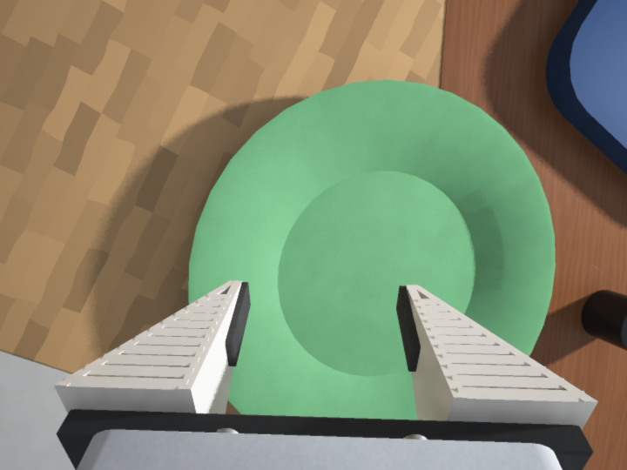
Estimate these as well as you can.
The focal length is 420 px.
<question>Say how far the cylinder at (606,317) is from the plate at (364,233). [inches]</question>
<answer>It's about 5.8 inches.</answer>
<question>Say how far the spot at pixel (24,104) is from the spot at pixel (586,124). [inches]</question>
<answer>It's about 10.5 inches.</answer>
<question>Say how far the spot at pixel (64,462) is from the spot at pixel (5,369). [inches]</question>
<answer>It's about 11.4 inches.</answer>
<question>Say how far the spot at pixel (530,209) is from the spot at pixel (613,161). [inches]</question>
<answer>It's about 2.7 inches.</answer>
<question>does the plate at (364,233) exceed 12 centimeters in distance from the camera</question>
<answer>yes</answer>
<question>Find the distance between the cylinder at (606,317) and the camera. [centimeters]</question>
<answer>It's roughly 23.2 centimeters from the lens.</answer>
